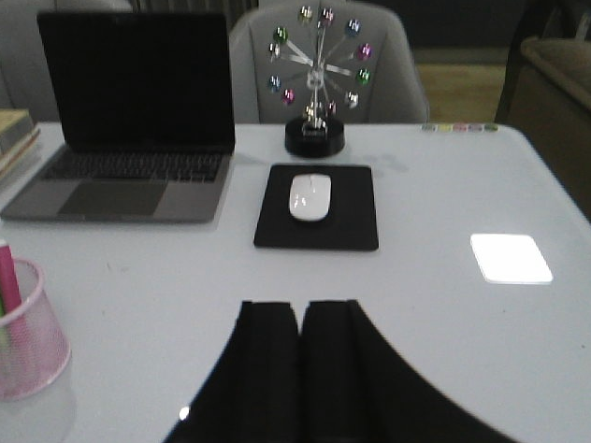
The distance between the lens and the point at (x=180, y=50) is 724 millimeters.
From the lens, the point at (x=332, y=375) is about 90 millimeters away.
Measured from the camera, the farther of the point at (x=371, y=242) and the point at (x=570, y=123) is the point at (x=570, y=123).
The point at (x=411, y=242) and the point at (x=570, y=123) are 939 millimeters apart.
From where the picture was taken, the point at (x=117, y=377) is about 451 millimeters away.
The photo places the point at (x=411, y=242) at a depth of 600 millimeters.
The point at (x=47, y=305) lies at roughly 430 millimeters from the camera.
